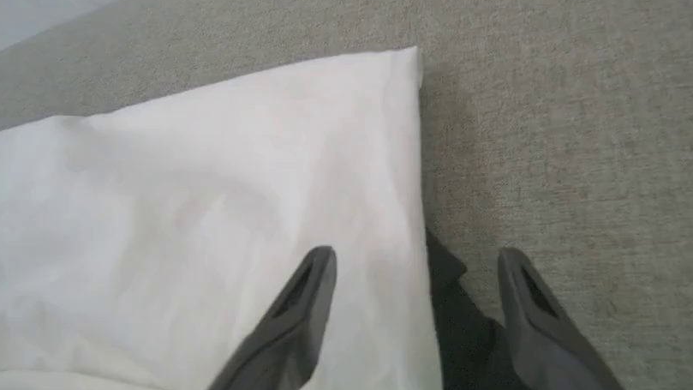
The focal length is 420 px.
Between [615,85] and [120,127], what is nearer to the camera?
[615,85]

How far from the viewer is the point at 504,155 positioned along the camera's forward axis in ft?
0.488

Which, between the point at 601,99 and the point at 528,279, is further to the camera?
the point at 601,99

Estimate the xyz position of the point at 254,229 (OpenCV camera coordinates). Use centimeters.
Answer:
(-3.6, 1.4, 17.7)

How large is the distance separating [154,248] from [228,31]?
0.151m

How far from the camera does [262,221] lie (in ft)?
0.580

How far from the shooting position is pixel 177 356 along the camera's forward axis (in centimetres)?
16.4

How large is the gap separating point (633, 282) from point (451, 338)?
0.187ft

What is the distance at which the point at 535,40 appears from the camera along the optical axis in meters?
0.168

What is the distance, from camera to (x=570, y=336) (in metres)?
0.074

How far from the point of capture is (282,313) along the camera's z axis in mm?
88

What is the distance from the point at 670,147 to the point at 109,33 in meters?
0.399

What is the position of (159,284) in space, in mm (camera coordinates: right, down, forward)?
(-73, 36, 182)

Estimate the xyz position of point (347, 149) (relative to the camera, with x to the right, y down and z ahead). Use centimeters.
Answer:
(0.1, -1.7, 16.8)

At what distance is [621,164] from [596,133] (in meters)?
0.015

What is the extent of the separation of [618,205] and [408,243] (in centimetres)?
6.9

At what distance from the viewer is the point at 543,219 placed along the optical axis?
0.436 feet

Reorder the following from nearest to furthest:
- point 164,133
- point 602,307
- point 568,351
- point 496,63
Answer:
point 568,351 → point 602,307 → point 496,63 → point 164,133

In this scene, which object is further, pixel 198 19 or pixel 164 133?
pixel 198 19

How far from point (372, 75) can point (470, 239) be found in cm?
8.0

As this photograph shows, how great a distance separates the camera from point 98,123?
0.259 meters

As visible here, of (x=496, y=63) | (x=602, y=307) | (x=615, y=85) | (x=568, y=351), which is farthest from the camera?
(x=496, y=63)

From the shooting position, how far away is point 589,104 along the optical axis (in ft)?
0.471
